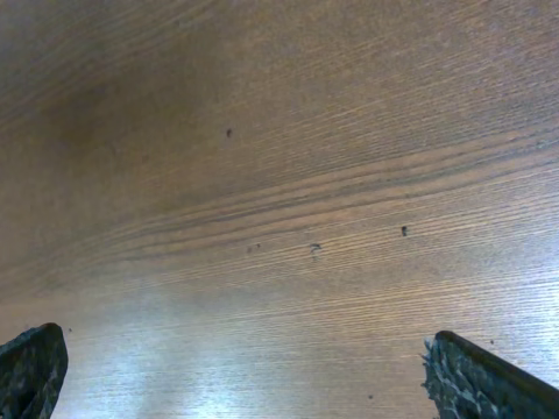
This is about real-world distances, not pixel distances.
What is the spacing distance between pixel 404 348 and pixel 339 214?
112 mm

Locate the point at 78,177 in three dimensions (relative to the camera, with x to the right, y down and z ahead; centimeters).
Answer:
(-19.2, -3.1, 34.6)

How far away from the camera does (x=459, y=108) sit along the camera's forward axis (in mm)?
244

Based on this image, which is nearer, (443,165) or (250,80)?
(443,165)

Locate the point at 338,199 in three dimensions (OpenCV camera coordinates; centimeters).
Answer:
(4.2, -0.7, 27.9)

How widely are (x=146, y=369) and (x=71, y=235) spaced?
0.155m

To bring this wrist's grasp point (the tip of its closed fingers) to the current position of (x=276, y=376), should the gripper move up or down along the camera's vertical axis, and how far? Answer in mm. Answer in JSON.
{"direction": "down", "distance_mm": 110}

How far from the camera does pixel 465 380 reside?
8.2 cm

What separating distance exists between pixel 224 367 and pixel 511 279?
0.789 ft

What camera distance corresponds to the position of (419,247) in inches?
10.61

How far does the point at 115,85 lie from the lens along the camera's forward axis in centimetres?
31.3

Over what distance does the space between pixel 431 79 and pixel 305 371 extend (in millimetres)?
242

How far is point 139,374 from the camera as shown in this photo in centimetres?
37.7

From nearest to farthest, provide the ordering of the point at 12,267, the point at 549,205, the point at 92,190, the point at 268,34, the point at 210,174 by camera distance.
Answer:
the point at 549,205, the point at 268,34, the point at 210,174, the point at 92,190, the point at 12,267

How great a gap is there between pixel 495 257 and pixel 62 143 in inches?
14.58

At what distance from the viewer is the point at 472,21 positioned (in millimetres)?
233

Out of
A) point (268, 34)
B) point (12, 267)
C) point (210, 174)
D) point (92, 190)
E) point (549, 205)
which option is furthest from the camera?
point (12, 267)

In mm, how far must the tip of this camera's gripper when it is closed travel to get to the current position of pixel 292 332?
230

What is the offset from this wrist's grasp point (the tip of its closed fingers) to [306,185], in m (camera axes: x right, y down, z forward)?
(0.027, -0.052, 0.189)

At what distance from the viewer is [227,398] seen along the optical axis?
1.148 ft

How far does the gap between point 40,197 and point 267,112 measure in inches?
10.12

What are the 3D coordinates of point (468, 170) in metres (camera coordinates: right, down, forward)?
(0.120, -0.025, 0.250)

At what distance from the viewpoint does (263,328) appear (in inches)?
12.65

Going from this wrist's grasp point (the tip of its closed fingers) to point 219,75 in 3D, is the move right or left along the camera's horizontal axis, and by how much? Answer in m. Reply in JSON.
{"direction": "left", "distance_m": 0.038}

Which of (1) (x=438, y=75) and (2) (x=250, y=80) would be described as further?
(2) (x=250, y=80)

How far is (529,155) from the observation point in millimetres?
239
